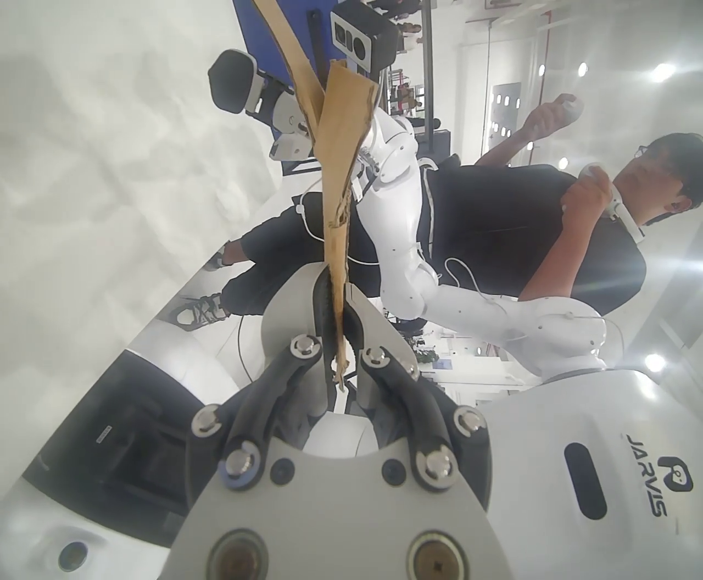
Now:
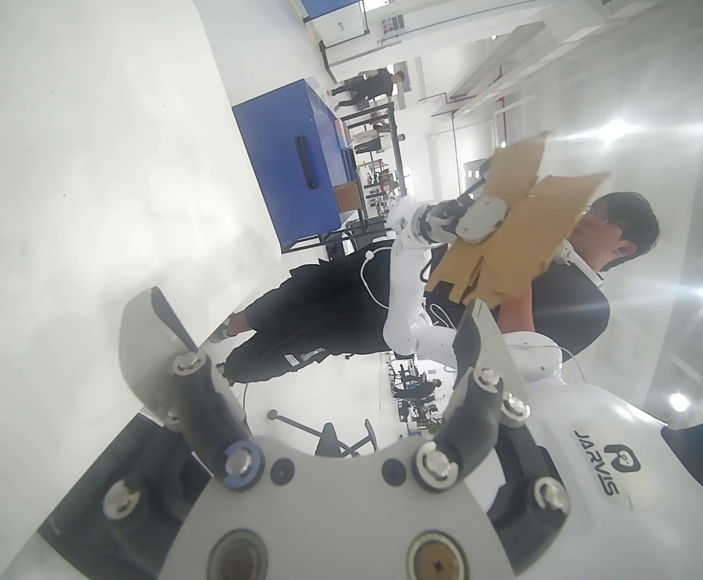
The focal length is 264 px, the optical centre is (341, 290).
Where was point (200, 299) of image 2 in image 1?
[171, 233]
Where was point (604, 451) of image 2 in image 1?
[658, 464]
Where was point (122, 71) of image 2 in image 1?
out of view
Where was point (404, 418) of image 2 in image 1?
hidden
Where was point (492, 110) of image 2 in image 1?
[536, 25]
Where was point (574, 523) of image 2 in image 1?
[611, 540]
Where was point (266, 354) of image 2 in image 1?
[263, 289]
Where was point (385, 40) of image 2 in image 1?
out of view
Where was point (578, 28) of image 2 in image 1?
out of view
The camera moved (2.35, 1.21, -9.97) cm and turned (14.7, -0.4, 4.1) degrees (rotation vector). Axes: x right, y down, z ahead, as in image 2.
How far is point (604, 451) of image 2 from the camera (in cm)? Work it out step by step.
Match in image 1: (658, 464)
Lens distortion: too large to triangulate
Estimated depth ≈ 25.9 cm
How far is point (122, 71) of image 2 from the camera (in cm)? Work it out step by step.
Match in image 1: out of view, so can't triangulate
Estimated depth ≈ 32.1 cm
